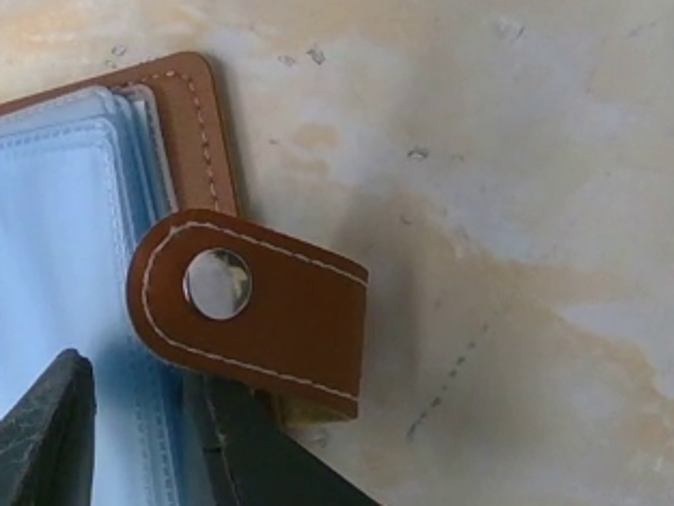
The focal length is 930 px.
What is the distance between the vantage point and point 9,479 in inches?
3.46

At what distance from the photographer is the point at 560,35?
14.1 centimetres

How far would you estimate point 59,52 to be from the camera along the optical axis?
158 mm

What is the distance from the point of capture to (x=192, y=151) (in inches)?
5.91

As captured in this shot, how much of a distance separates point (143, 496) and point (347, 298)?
0.154ft

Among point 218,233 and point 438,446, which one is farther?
point 438,446

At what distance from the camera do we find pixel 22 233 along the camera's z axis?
15.0 cm

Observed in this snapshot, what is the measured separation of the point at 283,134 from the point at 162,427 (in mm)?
51

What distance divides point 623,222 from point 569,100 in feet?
0.06

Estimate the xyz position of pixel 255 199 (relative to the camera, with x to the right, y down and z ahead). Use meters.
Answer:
(-0.014, -0.009, 0.152)

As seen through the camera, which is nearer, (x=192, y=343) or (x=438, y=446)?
(x=192, y=343)

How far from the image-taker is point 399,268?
0.15 m

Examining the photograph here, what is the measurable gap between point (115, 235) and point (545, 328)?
2.63 inches

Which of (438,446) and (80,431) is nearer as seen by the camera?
(80,431)

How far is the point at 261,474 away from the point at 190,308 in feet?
0.13

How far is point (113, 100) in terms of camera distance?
0.15 metres

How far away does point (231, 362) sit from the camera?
131mm

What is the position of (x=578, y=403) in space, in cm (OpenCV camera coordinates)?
(3.4, 2.2, 14.4)

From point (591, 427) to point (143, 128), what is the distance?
8.1 centimetres

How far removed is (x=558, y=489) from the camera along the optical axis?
145 mm

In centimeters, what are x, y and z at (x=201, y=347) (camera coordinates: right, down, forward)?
(-1.9, 1.3, 12.9)
